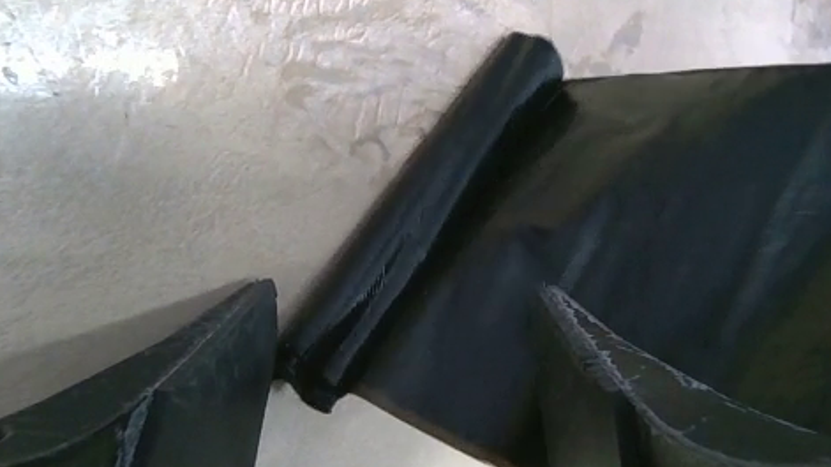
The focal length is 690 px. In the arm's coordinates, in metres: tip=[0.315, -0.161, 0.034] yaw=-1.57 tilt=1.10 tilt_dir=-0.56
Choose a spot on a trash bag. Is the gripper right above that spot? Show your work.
Trash bag: at (773, 229)
Where the gripper would land: (337, 291)
Error right in the picture ≈ 0.047 m
Error up in the picture ≈ 0.016 m
Picture right, in the arm's axes = (cos(yaw), sin(yaw)) = (cos(-1.57), sin(-1.57)) = (0.001, -1.000)
Picture up, in the arm's axes = (-sin(yaw), cos(yaw)) = (1.000, 0.001)
Move = error right × picture right + error up × picture up = 0.047 × (0.001, -1.000) + 0.016 × (1.000, 0.001) = (0.016, -0.047) m
Goal = tip + move = (0.315, -0.161) + (0.016, -0.047) = (0.331, -0.208) m
Distance to move = √(0.016² + (-0.047)²) = 0.050 m
Lined up (within 0.02 m)? 0.050 ≥ 0.02, so no
